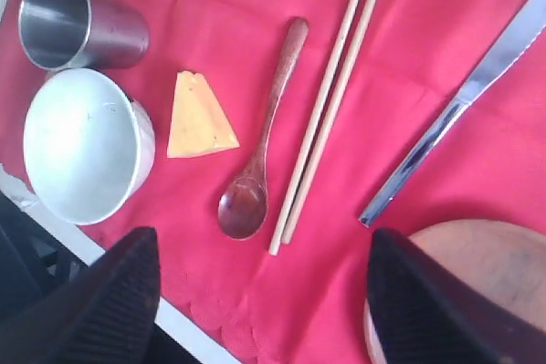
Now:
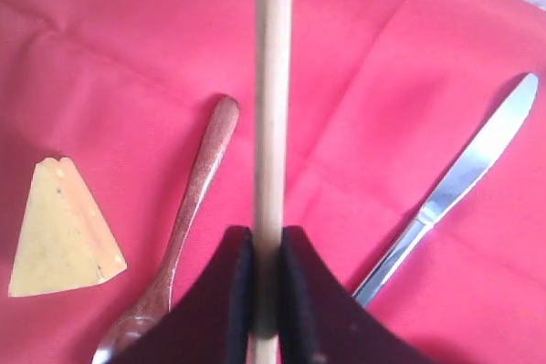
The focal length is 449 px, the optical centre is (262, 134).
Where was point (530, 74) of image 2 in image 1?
out of view
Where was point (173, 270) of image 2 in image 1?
[265, 145]
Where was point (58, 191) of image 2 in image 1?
[190, 89]
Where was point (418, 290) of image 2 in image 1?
[460, 159]
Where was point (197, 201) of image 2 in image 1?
[279, 95]
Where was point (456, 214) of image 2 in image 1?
[495, 93]
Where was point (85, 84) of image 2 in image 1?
[208, 23]
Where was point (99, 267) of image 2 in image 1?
[215, 138]
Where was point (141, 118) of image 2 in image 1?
[243, 41]
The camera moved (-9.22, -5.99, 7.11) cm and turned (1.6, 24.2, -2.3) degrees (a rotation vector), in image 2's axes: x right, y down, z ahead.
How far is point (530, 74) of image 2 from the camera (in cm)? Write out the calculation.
In image 1: out of view, so can't triangulate
Depth ≈ 25.4 cm
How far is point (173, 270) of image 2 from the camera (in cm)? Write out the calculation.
In image 1: (265, 145)
Lens distortion: small
Without the rotation = (265, 145) rotated by (-1.6, -24.2, 2.3) degrees = (63, 155)
Parallax in y = 155 - 270 = -115 px
Pixels from centre = 155 - 134 = 21 px
Depth = (focal length × move down - pixels from centre × move ahead) / parallax = (449 × (-5.99) - 21 × 7.11) / (-115) = (-2689.51 - 149.31) / (-115) = -2838.82 / (-115) = 24.7 cm
